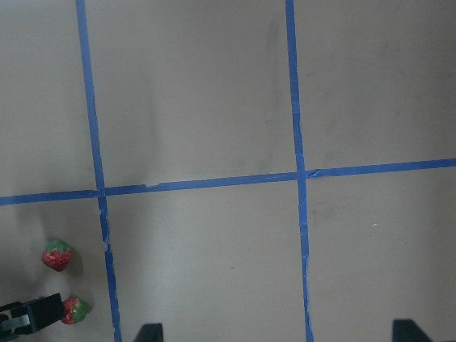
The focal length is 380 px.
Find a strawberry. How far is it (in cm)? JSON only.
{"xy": [57, 254], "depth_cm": 43.1}
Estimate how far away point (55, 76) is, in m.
0.44
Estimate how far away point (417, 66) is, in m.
0.45
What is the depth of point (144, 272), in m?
0.47
